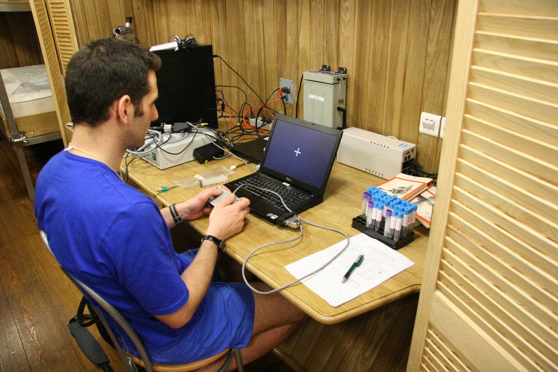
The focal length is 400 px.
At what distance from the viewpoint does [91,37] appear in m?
2.31

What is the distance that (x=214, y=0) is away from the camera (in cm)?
219

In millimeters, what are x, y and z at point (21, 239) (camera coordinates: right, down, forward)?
(-1608, 333, 2469)

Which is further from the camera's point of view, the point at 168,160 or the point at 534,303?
the point at 168,160

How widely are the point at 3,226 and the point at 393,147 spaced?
2.57 metres

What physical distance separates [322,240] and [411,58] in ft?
2.45

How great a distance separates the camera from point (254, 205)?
4.32 feet

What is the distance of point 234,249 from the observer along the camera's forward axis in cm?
113

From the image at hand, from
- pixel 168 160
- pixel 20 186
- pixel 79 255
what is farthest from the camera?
pixel 20 186

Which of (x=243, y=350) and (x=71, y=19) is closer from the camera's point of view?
(x=243, y=350)

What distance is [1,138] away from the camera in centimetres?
411

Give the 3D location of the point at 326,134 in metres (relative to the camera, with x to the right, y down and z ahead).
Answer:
(0.16, -0.17, 1.35)

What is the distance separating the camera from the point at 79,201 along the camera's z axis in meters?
0.85

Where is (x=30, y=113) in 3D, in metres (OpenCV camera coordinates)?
(-1.73, -0.51, 2.76)

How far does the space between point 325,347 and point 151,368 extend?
0.73 meters

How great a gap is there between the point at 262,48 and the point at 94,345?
161 centimetres

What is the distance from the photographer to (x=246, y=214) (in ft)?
4.07

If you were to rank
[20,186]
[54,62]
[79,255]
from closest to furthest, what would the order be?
[79,255]
[54,62]
[20,186]

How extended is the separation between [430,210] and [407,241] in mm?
130

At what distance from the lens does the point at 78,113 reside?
0.92m

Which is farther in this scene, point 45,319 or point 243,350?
point 45,319

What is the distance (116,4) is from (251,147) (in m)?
1.42

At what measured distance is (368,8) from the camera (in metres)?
1.48
